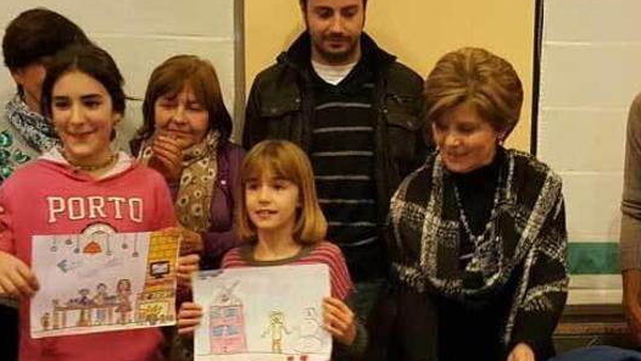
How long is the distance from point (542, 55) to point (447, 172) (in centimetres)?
133

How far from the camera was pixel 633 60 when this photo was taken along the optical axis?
349 centimetres

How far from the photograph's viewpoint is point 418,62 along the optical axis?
10.8 feet

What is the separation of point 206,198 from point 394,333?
0.71 m

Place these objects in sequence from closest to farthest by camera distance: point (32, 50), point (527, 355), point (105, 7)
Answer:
1. point (527, 355)
2. point (32, 50)
3. point (105, 7)

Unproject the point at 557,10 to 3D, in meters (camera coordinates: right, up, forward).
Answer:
(0.95, 0.68, 3.42)

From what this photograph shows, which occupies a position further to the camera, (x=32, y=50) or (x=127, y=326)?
(x=32, y=50)

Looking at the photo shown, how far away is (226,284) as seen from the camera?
6.96 feet

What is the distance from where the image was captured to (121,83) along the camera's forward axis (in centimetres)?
236

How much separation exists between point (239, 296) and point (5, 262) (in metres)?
0.59

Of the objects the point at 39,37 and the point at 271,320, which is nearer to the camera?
the point at 271,320

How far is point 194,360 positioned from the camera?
2.07 m

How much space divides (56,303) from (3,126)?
2.35 ft

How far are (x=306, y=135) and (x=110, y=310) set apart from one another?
957mm

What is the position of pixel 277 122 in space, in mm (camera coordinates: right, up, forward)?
(-147, 195, 2827)

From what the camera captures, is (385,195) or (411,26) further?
(411,26)

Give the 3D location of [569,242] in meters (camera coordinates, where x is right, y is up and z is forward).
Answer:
(1.04, -0.26, 3.50)

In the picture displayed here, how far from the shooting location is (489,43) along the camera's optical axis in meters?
3.32

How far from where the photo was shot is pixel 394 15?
10.7 ft

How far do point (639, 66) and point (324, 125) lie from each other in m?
1.50

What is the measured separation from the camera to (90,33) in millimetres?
3171

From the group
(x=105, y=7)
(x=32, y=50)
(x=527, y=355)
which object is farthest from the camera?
(x=105, y=7)

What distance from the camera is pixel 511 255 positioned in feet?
7.27
